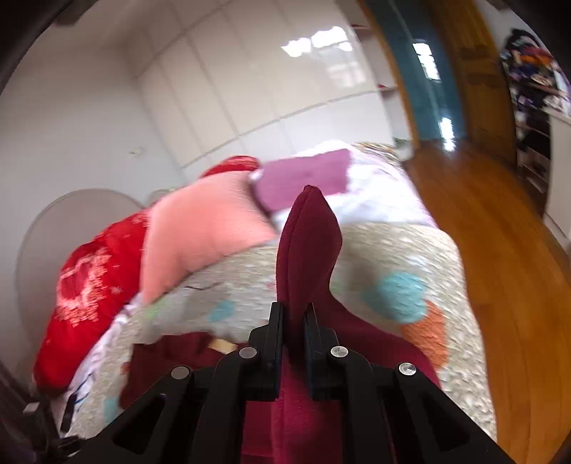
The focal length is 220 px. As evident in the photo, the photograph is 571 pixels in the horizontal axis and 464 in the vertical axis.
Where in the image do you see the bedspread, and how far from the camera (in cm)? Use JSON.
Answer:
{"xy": [393, 250], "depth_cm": 33.7}

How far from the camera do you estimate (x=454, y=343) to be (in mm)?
205

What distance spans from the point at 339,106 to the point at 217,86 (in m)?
1.078

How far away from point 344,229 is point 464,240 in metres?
0.938

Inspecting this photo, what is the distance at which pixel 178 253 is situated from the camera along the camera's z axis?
49.0 centimetres

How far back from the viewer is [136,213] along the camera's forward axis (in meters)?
0.798

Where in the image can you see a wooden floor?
(500, 268)

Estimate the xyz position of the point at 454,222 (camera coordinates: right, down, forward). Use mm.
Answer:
(979, -180, 1006)

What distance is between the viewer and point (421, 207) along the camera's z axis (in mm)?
464

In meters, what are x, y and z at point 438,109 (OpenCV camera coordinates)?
(1.814, -1.721, 1.740)

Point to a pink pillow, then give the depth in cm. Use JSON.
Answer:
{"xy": [203, 228], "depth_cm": 48.8}

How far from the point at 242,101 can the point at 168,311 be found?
1.799 meters

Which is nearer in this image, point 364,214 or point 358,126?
point 364,214

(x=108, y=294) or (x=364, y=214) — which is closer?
(x=364, y=214)

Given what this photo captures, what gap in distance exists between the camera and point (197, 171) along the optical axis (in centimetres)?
210.9

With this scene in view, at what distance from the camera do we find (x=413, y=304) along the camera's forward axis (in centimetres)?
25.1

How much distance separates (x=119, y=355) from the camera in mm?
407

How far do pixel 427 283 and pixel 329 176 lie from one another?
0.440m

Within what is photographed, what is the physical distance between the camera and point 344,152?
763 mm

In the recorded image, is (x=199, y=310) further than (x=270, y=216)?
No
